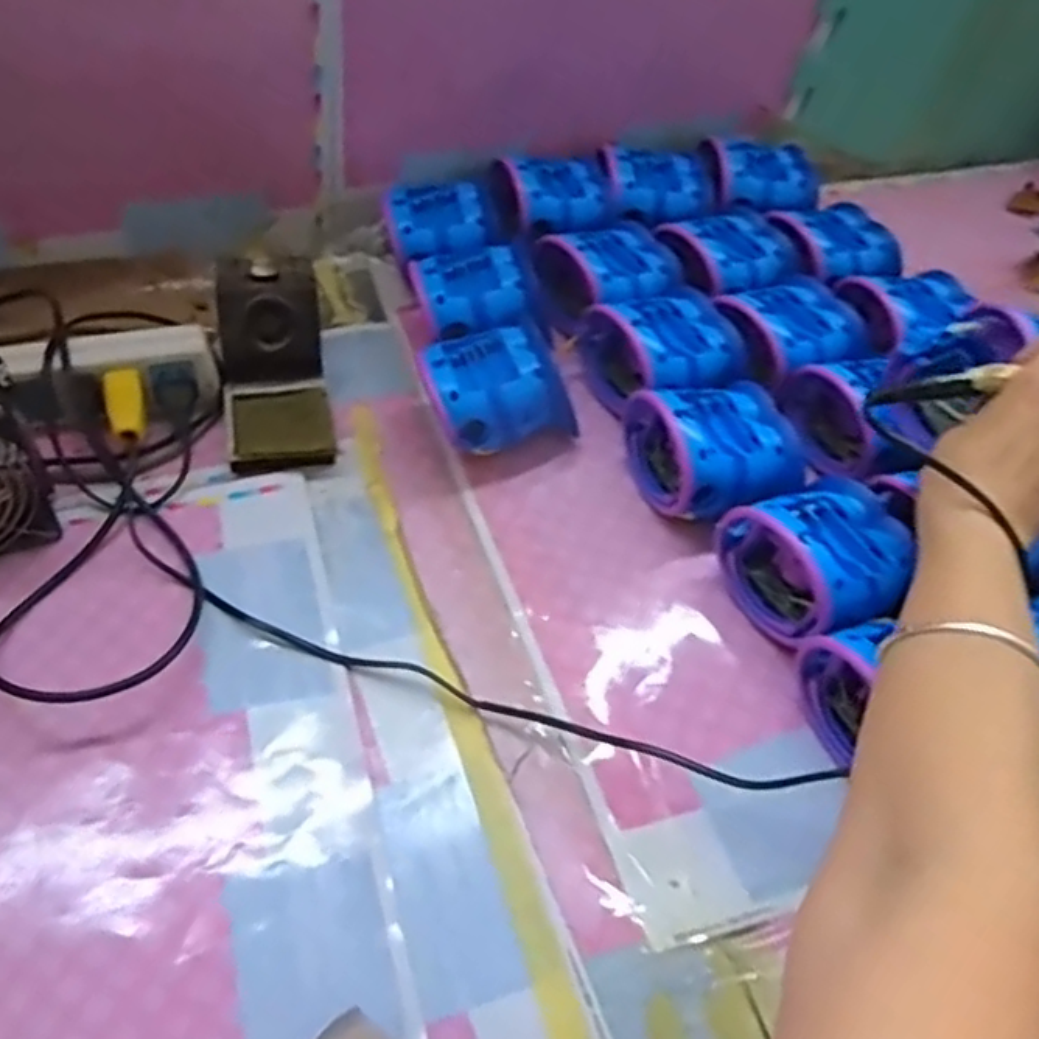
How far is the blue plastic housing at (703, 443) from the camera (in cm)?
54.2
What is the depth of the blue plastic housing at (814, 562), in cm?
49.7
